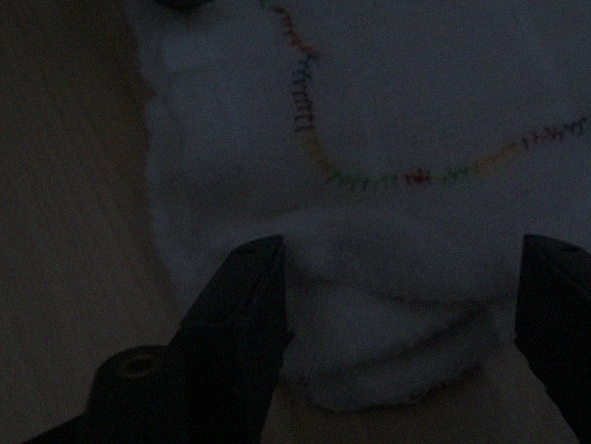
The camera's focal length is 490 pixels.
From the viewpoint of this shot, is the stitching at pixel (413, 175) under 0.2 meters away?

Yes

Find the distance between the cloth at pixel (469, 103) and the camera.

0.109 meters

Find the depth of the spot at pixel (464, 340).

0.106 meters

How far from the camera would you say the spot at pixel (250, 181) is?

0.102 meters

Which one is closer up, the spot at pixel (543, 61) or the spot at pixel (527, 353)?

The spot at pixel (527, 353)

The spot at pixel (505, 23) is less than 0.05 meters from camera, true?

No

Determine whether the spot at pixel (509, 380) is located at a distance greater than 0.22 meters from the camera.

No

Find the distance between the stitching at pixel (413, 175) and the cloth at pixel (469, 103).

0.022 meters

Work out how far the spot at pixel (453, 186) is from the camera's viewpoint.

0.105 meters

